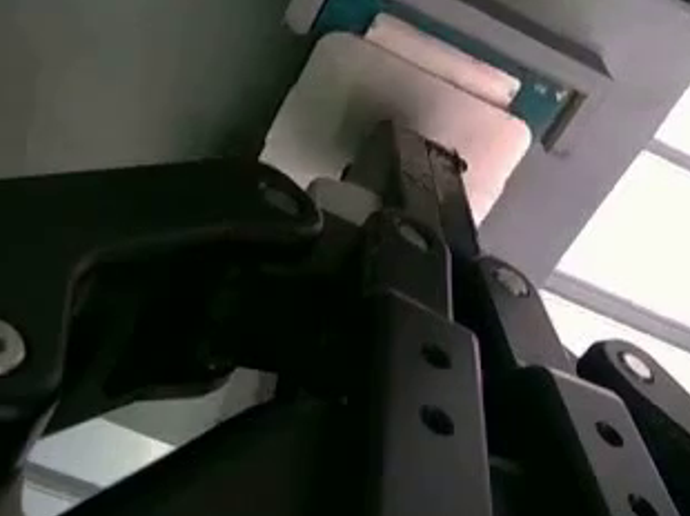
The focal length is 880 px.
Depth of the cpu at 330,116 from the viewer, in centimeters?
15.7 centimeters
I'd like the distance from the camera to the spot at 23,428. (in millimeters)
70 millimeters
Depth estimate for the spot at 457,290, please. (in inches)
4.9 inches
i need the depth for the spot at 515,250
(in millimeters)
186 millimeters
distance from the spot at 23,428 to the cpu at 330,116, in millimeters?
98 millimeters
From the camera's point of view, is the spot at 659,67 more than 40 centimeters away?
No
